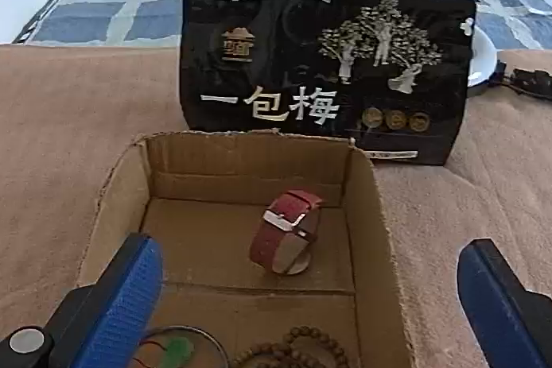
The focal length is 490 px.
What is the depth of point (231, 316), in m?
0.292
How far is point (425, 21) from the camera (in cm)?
37.3
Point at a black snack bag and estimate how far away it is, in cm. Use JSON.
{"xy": [328, 83], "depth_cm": 39.3}
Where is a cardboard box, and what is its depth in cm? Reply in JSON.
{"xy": [380, 250], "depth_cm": 28.4}
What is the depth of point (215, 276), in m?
0.314
